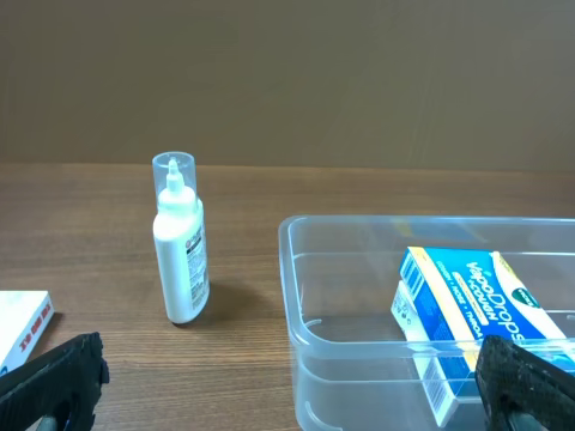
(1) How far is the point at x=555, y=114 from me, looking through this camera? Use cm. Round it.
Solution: about 61 centimetres
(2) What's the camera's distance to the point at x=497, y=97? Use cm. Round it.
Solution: about 59 centimetres
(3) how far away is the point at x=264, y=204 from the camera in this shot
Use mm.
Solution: about 521 millimetres
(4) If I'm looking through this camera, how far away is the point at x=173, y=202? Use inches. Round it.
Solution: about 11 inches
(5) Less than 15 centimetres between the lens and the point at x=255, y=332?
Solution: no
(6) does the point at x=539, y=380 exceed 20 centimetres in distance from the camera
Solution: no
